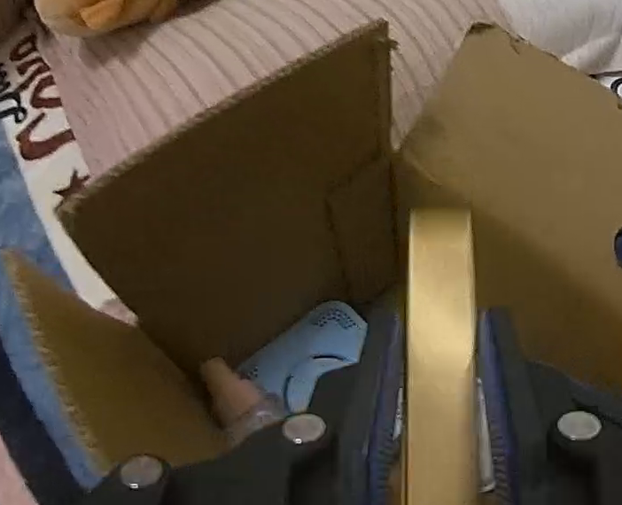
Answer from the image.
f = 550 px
Input: camera to the spot at (73, 387) distance pls
Use inches. Number only.
Output: 4.9
Input: For the spot at (66, 361) and the spot at (220, 221), whose distance to the camera is larger?
Output: spot at (220, 221)
Input: the depth at the spot at (55, 369) (inches)? Number only.
Output: 4.9
Input: Which object has the greater depth, the spot at (57, 411) or the spot at (455, 323)?
Output: spot at (57, 411)
